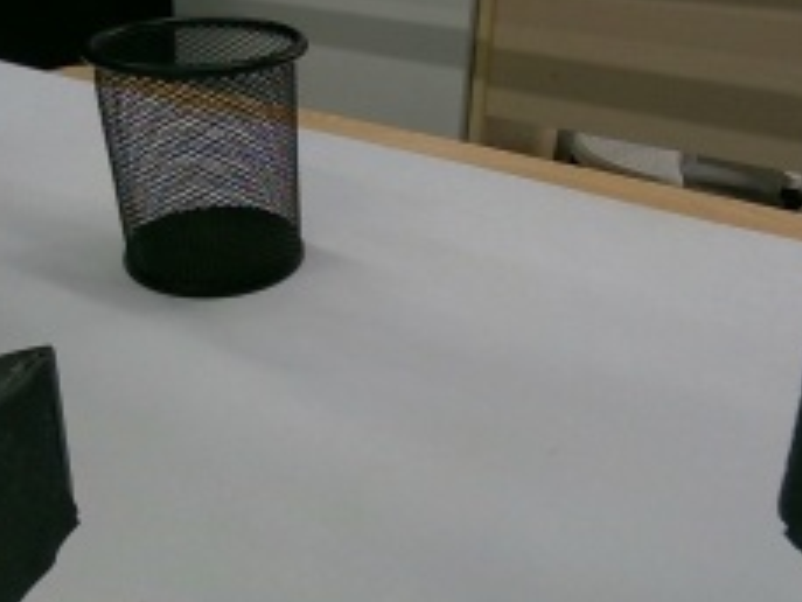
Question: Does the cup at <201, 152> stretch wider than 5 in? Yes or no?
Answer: No

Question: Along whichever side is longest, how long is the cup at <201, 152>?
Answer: Approx. 12.5 cm

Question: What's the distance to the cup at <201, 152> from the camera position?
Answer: Approx. 29.4 cm

